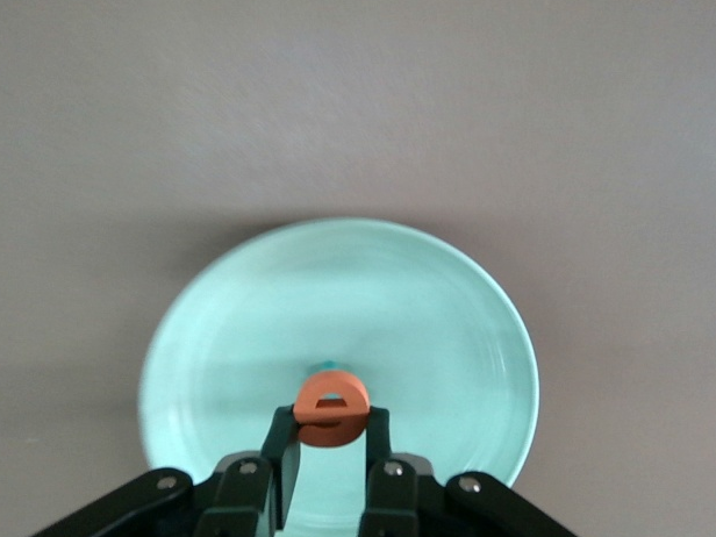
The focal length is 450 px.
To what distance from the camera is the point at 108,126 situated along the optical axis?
21.2 cm

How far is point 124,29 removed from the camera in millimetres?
205

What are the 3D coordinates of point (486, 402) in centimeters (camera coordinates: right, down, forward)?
(7.0, 7.4, 24.4)

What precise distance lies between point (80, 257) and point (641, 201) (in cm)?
29.2

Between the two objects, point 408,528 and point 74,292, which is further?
point 74,292

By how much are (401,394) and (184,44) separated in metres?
0.206

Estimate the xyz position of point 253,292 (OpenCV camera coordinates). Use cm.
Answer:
(-5.3, 1.2, 22.9)

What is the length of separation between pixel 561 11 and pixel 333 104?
121 millimetres

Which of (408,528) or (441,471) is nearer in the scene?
(408,528)

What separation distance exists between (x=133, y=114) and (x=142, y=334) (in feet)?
0.356

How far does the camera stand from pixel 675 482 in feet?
0.905

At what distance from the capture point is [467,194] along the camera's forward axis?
9.11 inches

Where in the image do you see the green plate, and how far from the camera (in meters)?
(396, 306), 0.237 meters

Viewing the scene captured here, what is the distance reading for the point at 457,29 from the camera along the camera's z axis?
0.216 meters

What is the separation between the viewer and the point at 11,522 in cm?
24.7

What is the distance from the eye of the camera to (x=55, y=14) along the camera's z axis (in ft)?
0.663

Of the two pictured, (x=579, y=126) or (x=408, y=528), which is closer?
(x=408, y=528)

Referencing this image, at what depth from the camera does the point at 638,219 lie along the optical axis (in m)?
0.241
